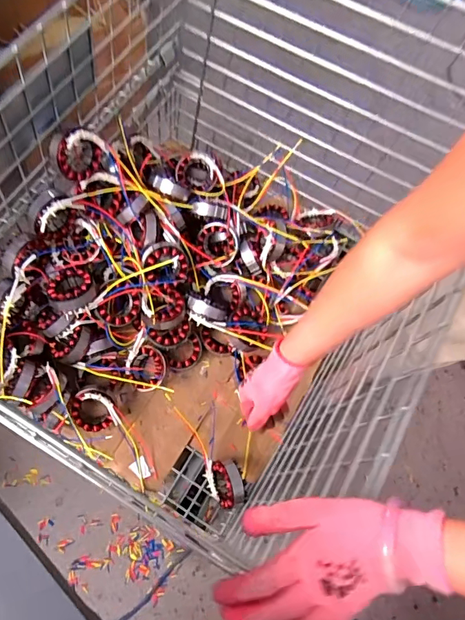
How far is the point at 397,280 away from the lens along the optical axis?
1.369 feet

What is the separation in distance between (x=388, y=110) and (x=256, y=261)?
0.346m

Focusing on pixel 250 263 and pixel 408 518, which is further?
pixel 250 263

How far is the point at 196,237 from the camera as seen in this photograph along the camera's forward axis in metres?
0.962

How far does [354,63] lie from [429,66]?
113 millimetres

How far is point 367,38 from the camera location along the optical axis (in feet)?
2.558

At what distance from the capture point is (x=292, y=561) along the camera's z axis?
34.0 centimetres

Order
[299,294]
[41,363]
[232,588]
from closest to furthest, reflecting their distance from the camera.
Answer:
[232,588]
[41,363]
[299,294]

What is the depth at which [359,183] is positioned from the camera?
0.992 metres

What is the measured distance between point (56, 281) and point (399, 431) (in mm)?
609

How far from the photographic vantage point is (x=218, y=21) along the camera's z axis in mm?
844

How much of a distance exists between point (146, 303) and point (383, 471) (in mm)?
528

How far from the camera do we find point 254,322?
903 millimetres

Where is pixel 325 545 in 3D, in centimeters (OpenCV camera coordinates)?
(6.8, 18.3, 34.8)

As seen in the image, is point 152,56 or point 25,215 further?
point 152,56

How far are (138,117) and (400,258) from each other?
742 mm

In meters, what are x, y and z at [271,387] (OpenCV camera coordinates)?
(0.042, 0.098, 0.558)

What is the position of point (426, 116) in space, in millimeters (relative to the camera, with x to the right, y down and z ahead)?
(315, -326, 840)

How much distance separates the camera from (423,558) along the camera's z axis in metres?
0.351

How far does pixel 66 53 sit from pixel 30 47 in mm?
76

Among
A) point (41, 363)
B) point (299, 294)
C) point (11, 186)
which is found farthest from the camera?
point (299, 294)

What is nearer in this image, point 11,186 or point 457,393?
point 11,186

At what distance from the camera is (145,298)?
821 millimetres
